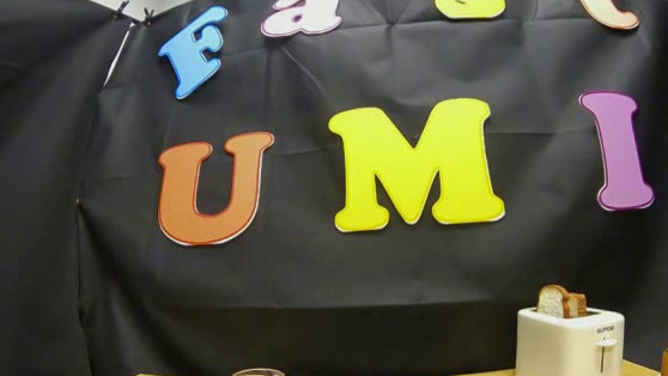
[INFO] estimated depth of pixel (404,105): 764 millimetres
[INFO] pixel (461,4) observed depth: 843 millimetres
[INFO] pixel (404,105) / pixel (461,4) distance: 403 millimetres
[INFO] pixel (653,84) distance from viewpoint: 625 millimetres
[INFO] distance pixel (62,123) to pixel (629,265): 1389 millimetres
